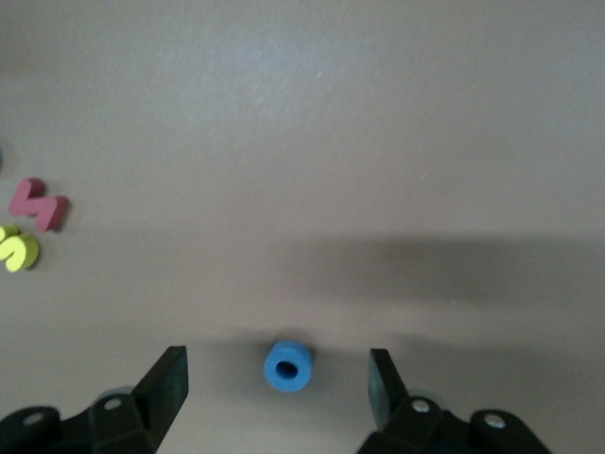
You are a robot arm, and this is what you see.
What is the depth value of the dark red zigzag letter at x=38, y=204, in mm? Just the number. 191
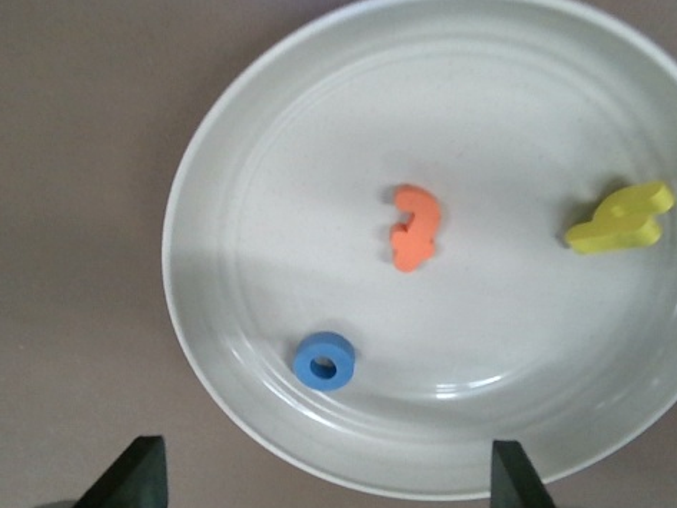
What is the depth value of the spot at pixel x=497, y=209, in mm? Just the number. 197
